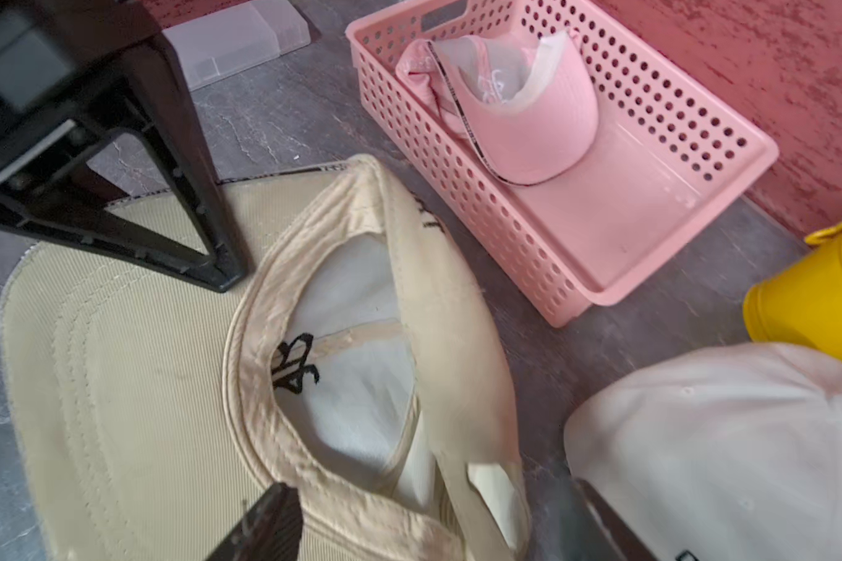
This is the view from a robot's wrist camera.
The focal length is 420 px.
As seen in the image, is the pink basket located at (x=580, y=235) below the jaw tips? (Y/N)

N.

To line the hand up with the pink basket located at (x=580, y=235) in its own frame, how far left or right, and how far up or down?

Right 6.1 inches, down 2.7 inches.

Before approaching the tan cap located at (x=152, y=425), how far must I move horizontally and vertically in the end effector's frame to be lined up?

Left 4.4 inches, down 1.7 inches.

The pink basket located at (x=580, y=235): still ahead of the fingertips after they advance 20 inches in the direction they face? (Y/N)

N.

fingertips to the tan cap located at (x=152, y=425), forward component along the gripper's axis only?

About 2.5 inches.

